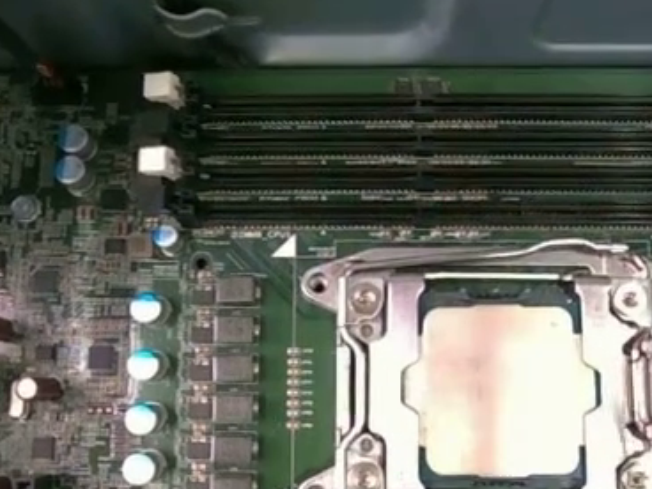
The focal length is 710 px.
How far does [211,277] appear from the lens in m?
0.192

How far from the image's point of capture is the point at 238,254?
0.194 metres

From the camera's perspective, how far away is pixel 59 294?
0.193 metres

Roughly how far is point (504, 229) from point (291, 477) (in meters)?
0.087

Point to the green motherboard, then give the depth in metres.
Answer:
(43, 229), 0.197 metres

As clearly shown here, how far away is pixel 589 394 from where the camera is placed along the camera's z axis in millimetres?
175

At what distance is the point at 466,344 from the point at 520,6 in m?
0.085

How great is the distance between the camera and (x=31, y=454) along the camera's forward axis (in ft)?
0.600

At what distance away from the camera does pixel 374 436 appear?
176mm

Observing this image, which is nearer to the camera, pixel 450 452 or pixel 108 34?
pixel 450 452

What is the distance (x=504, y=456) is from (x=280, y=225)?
84mm

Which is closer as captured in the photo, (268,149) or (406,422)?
(406,422)

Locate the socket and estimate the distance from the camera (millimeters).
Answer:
(362, 408), 177 millimeters

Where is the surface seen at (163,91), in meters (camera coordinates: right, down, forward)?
(-0.041, -0.039, 0.185)

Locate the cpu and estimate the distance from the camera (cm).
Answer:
(504, 401), 17.3 cm

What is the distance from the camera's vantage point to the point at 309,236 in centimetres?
19.4

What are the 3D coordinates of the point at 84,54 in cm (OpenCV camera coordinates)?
(-6.7, -5.2, 20.0)

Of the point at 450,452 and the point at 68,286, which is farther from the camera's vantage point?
the point at 68,286

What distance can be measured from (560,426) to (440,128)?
0.280ft

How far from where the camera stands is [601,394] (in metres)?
0.174
